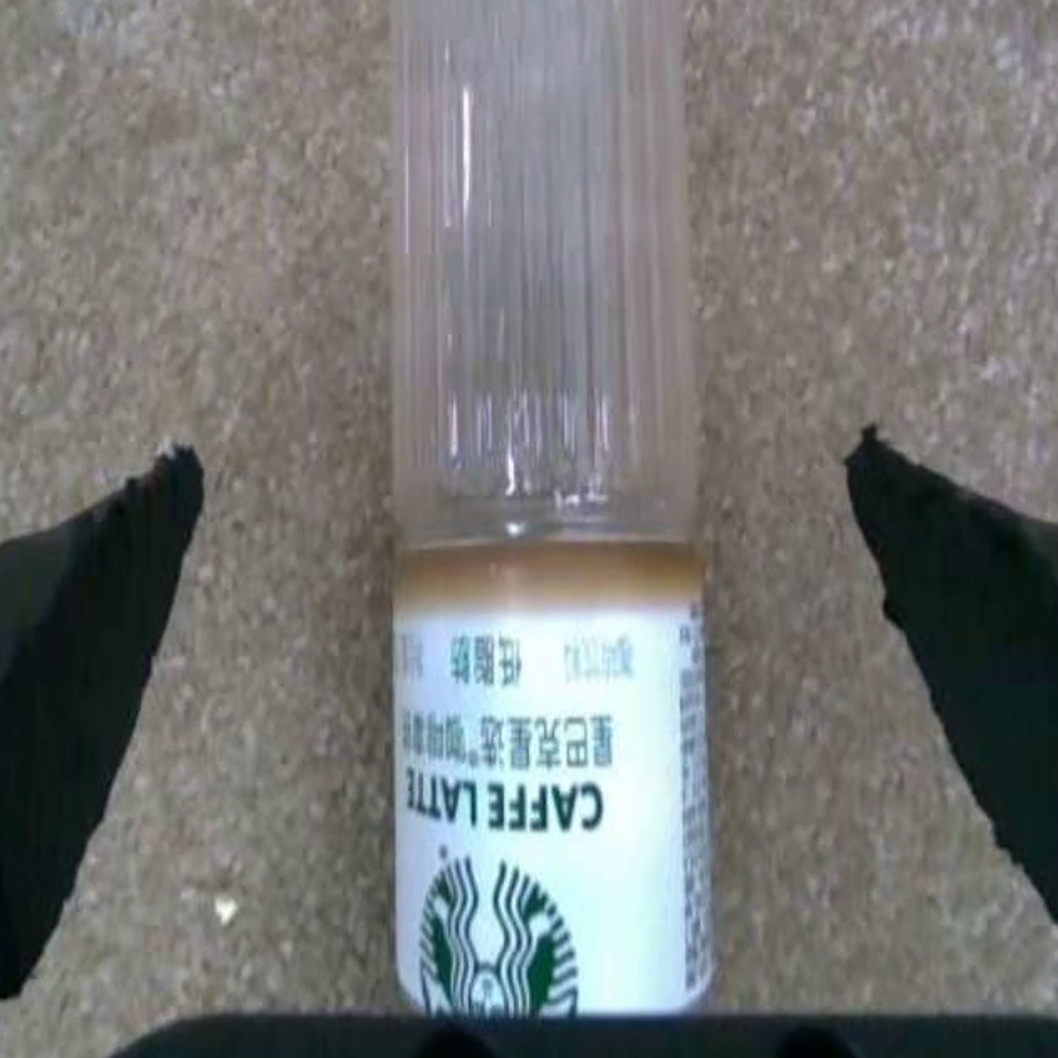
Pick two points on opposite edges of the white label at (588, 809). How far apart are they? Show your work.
True span: about 4.6 cm
Edges: (396, 812), (705, 808)
Span in pixels = sqrt((705 - 396)^2 + (812 - 808)^2) = 309 px
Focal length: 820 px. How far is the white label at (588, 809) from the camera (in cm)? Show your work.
Depth = focal length * true span / span in pixels = 820 * 4.6 / 309 = 12.2 cm
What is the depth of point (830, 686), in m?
0.17
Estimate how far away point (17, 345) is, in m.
0.16
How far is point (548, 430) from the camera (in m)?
0.12
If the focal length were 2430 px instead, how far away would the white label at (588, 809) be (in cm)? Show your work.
Depth = focal length * true span / span in pixels = 2430 * 4.6 / 309 = 36.2 cm
